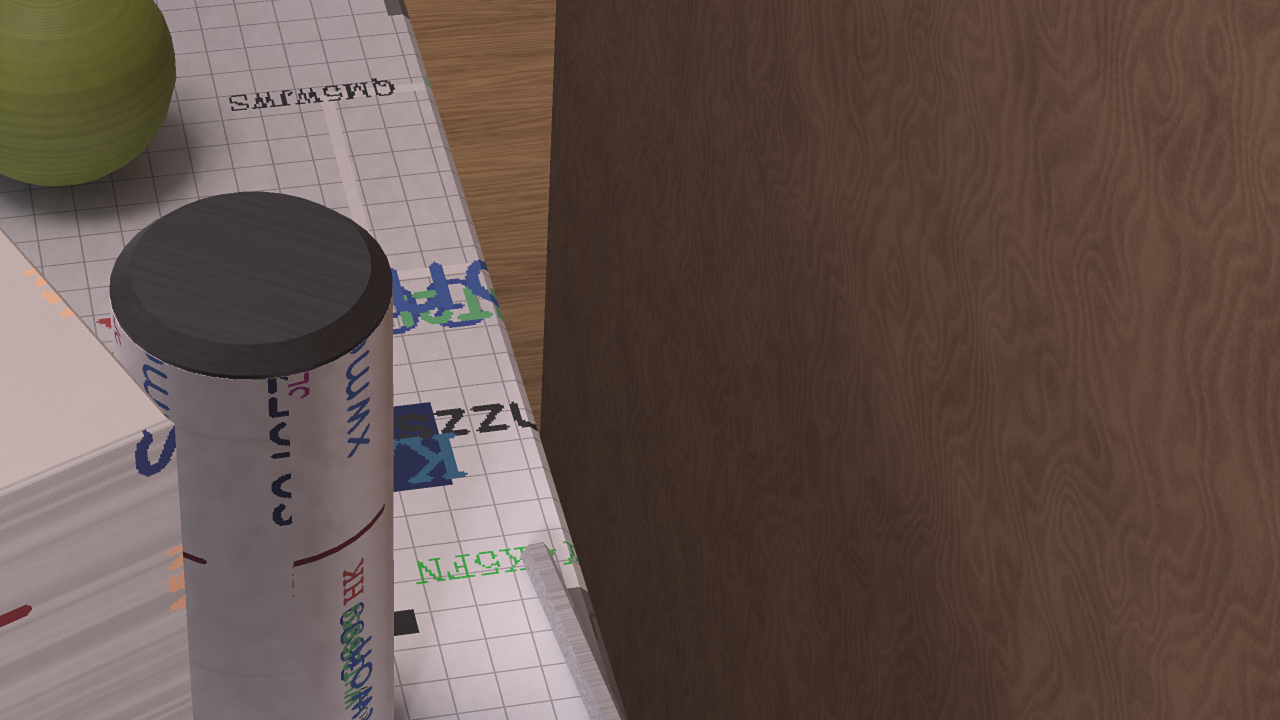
Work out how far the can seen at (273, 447) is from the spot at pixel (262, 685). Use a full sentence. From the can seen at (273, 447) to the spot at pixel (262, 685) it is 6.4 centimetres.
Work out whether the spot at pixel (769, 710) or the can seen at (273, 447) is the more distant one. Use a full sentence. Of the spot at pixel (769, 710) and the can seen at (273, 447), the one farther from the camera is the spot at pixel (769, 710).
Which is the more faraway one, the spot at pixel (1202, 614) or the spot at pixel (327, 669)? Use a full sentence. Depth comparison of the spot at pixel (1202, 614) and the spot at pixel (327, 669): the farther is the spot at pixel (1202, 614).
